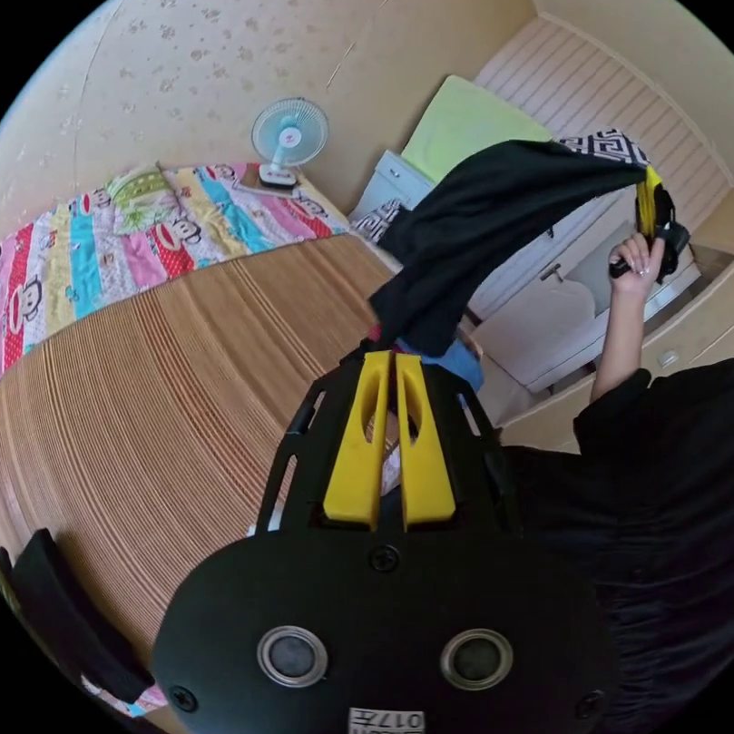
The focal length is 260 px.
> Let me know the depth of point (445, 151).
(A) 2.8ft
(B) 1.0ft
(C) 4.9ft
(D) 1.7ft
C
> Any idea how far point (299, 188) is from point (263, 291)?
(A) 1.3ft
(B) 0.7ft
(C) 0.3ft
(D) 2.8ft
D
> nearer the camera? point (263, 291) or point (299, 188)
(A) point (263, 291)
(B) point (299, 188)
A
